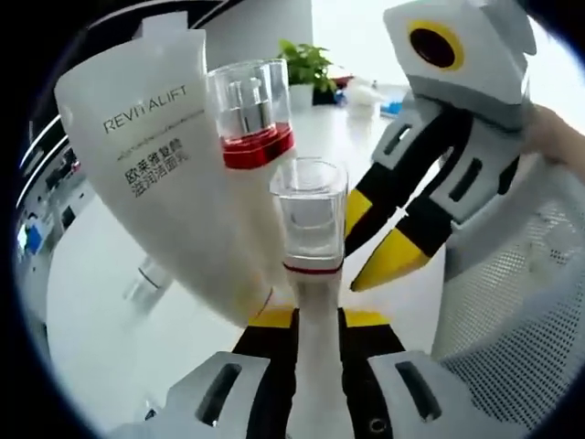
I want the one farther from the camera, point column 448, row 311 or point column 257, row 184. Reply in plain English.
That's point column 448, row 311.

Which sits in front relative to the camera, point column 350, row 163 or point column 320, row 73? Reply in plain English.
Point column 350, row 163 is the nearer one.

What's the depth of point column 269, row 148 in this frame? Reply in plain English.
Roughly 3.1 in.

What distance separates point column 398, row 172 from the camera? Reply in plain English.
Approximately 4.0 in.

What's the depth of point column 436, row 115 in this frame? Reply in plain English.
Roughly 3.3 in.

